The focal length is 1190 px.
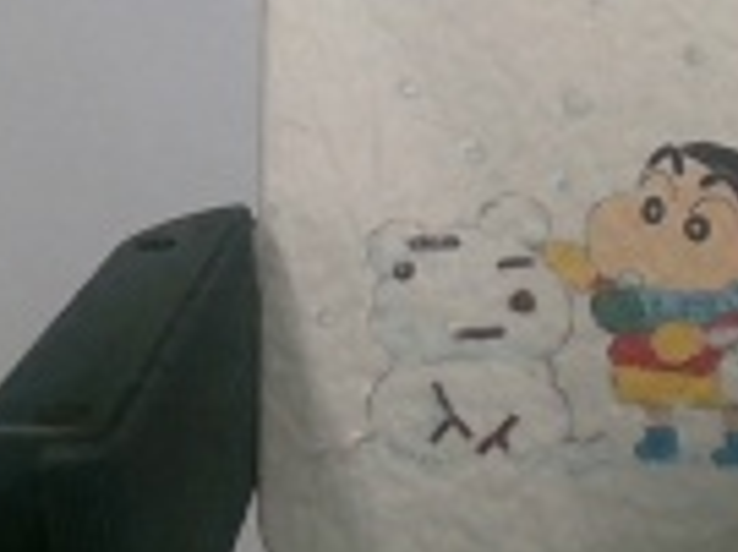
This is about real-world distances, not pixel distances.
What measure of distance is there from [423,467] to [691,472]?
0.020m

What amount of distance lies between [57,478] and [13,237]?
16.3 centimetres

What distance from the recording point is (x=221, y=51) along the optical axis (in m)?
0.240

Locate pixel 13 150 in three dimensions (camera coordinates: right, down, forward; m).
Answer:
(-0.066, -0.024, 0.228)

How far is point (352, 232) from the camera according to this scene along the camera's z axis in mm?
95

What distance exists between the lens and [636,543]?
90mm

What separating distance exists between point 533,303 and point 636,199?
0.012m

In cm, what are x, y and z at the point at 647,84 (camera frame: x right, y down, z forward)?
(2.2, -1.5, 9.3)

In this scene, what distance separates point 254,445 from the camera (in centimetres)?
9.4

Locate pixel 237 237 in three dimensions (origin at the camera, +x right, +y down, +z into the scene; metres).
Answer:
(-0.010, -0.003, 0.092)

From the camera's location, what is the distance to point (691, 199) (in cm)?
9.2

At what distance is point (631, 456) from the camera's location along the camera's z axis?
0.090 m

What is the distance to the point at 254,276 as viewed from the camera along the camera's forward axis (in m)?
0.095

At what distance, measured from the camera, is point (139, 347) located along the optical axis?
76 millimetres

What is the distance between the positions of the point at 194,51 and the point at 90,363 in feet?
0.568

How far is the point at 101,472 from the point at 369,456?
1.17 inches

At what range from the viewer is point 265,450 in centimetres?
9.4

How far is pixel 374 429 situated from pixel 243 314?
0.044ft
